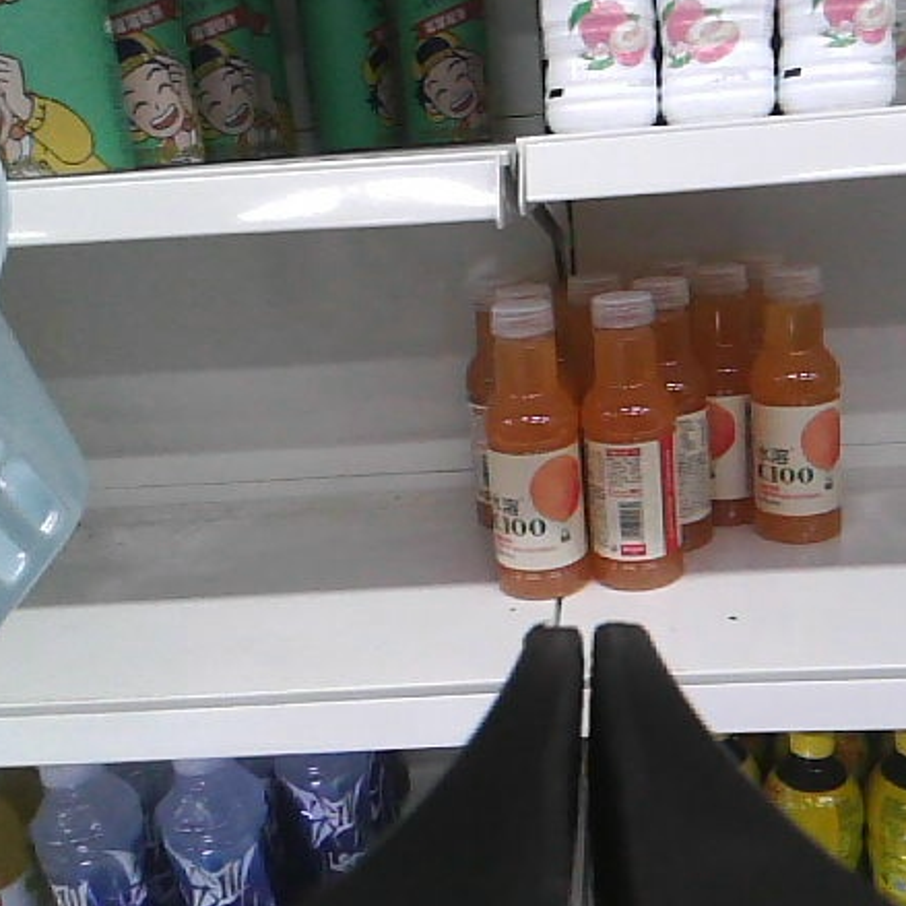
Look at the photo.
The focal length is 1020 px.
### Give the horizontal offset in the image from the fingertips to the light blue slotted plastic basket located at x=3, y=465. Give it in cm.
13.6 centimeters left.

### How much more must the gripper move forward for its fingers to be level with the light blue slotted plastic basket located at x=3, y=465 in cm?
12.5 centimeters.

